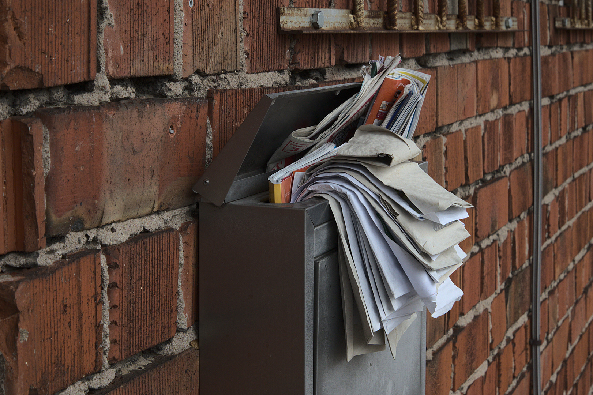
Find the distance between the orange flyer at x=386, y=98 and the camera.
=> 115.0 centimeters.
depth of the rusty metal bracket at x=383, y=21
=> 139.9 centimeters.
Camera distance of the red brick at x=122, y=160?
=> 98.6 centimeters.
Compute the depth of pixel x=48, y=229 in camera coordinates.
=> 91.7 centimeters.
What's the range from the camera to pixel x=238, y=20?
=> 111.6 centimeters.
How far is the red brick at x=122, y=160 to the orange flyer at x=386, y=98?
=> 38.8 centimeters.
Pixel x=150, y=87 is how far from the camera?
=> 104.5 centimeters.
